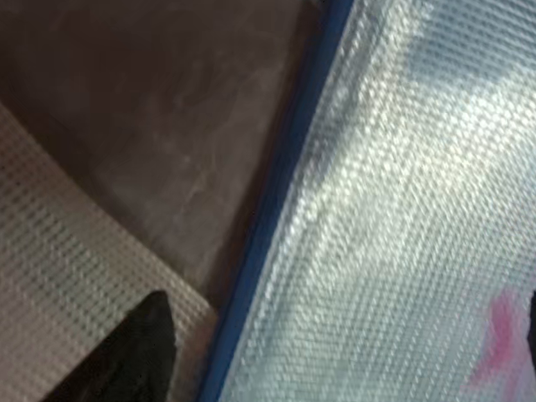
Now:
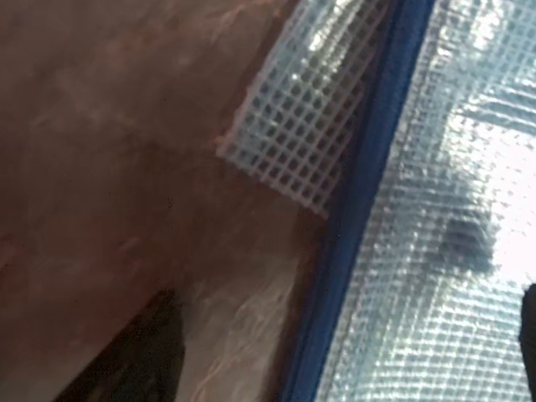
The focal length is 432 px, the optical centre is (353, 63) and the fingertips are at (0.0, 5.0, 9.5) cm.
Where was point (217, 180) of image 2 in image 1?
out of view
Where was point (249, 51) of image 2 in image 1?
out of view
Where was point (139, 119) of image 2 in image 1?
out of view
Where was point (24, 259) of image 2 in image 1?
[87, 7]
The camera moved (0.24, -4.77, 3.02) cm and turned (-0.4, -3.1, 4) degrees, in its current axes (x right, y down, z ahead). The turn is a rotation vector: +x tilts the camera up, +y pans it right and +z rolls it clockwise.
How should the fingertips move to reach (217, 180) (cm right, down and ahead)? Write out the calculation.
Same point in image 1: out of view, so can't triangulate
Depth by eye ≈ 9.2 cm
Right of the camera ≈ -2.9 cm
Down from the camera ≈ 2.3 cm
Offset = (right, down, depth) - fingertips = (-2.9, 2.3, 9.2) - (0.0, 5.0, 9.5) = (-2.9, -2.7, -0.3) cm
Between the fingers? no
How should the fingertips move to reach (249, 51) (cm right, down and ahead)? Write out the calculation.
Same point in image 1: out of view, so can't triangulate
Depth by eye ≈ 8.9 cm
Right of the camera = (x - centre x) × depth / focal length = (249 - 353) × 8.9 / 432 = -2.1 cm
Down from the camera = (y - centre y) × depth / focal length = (51 - 63) × 8.9 / 432 = -0.2 cm
Offset = (right, down, depth) - fingertips = (-2.1, -0.2, 8.9) - (0.0, 5.0, 9.5) = (-2.1, -5.2, -0.6) cm
Between the fingers? no
